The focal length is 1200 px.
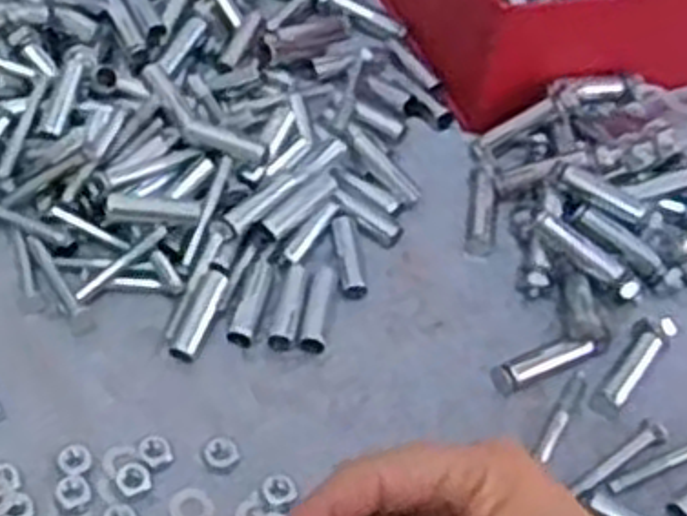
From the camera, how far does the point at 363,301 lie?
512mm

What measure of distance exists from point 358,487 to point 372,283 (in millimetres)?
161

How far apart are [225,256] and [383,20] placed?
184 mm

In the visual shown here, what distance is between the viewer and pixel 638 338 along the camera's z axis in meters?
0.507

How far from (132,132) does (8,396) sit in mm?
134

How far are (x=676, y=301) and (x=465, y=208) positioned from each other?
0.325 feet

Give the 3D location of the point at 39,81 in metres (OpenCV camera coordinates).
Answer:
(-0.139, -0.081, 0.543)

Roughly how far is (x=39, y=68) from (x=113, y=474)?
0.688 feet

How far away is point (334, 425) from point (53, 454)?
4.28 inches

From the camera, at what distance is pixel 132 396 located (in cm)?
47.0

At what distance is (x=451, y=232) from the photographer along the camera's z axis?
1.771 ft

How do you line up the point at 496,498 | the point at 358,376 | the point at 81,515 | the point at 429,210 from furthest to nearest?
1. the point at 429,210
2. the point at 358,376
3. the point at 81,515
4. the point at 496,498

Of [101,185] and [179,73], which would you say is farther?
[179,73]

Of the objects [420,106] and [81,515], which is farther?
[420,106]

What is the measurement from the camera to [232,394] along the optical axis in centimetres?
47.4

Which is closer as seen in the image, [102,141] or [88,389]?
[88,389]

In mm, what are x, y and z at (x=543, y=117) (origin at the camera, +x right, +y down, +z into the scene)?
(94, -66, 575)

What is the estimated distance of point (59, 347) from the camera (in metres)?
0.482

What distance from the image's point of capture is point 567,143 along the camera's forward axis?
56.4 cm

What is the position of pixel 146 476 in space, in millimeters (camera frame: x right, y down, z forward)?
(-74, 82, 447)

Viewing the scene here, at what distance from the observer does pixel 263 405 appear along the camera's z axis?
47.3 cm

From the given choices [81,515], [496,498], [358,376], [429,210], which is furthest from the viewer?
[429,210]

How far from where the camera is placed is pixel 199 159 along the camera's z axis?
0.522 m
